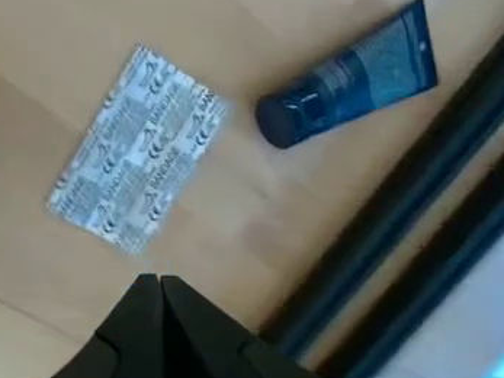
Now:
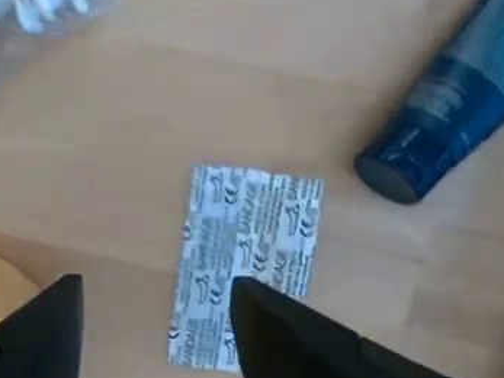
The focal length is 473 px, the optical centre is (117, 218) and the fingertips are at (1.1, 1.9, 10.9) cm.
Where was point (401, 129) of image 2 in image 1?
[303, 88]
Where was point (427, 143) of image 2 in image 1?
[316, 106]
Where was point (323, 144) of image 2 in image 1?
[239, 77]
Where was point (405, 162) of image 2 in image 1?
[297, 113]
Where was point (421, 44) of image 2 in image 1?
[338, 33]
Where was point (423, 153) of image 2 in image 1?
[310, 112]
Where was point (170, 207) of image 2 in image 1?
[102, 73]
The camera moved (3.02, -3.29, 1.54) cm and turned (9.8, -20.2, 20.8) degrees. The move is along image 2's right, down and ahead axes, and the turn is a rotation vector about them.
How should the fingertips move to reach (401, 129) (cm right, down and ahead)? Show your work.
Same point in image 1: (303, 88)
Lens distortion: small
With the camera's turn undone = (303, 88) rotated by (-9.8, 20.2, -20.8) degrees = (457, 54)
Shift in y = 54 - 129 = -75 px
Pixels from centre = 54 - 218 = -164 px
Depth = (focal length · move down - pixels from centre · move ahead) / shift = (473 · (-3.29) - (-164) · 1.54) / (-75) = (-1556.17 - (-252.56)) / (-75) = -1303.61 / (-75) = 17.4 cm
Right of the camera = (x - centre x) · depth / focal length = (401 - 117) · 17.4 / 473 = 10.4 cm
Down from the camera = (y - centre y) · depth / focal length = (129 - 218) · 17.4 / 473 = -3.3 cm
Offset = (right, down, depth) - fingertips = (10.4, -3.3, 17.4) - (1.1, 1.9, 10.9) = (9.3, -5.2, 6.5) cm
Is that point where the fingertips would close? no
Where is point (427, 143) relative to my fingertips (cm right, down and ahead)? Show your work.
Same point in image 1: (316, 106)
Lens distortion: small
With the camera's turn undone = (316, 106) rotated by (-9.8, 20.2, -20.8) degrees = (484, 65)
Shift in y = 65 - 143 = -78 px
Pixels from centre = 65 - 218 = -153 px
Depth = (focal length · move down - pixels from centre · move ahead) / shift = (473 · (-3.29) - (-153) · 1.54) / (-78) = (-1556.17 - (-235.62)) / (-78) = -1320.55 / (-78) = 16.9 cm
Right of the camera = (x - centre x) · depth / focal length = (427 - 117) · 16.9 / 473 = 11.1 cm
Down from the camera = (y - centre y) · depth / focal length = (143 - 218) · 16.9 / 473 = -2.7 cm
Offset = (right, down, depth) - fingertips = (11.1, -2.7, 16.9) - (1.1, 1.9, 10.9) = (10.0, -4.6, 6.0) cm
Is that point where the fingertips would close? no
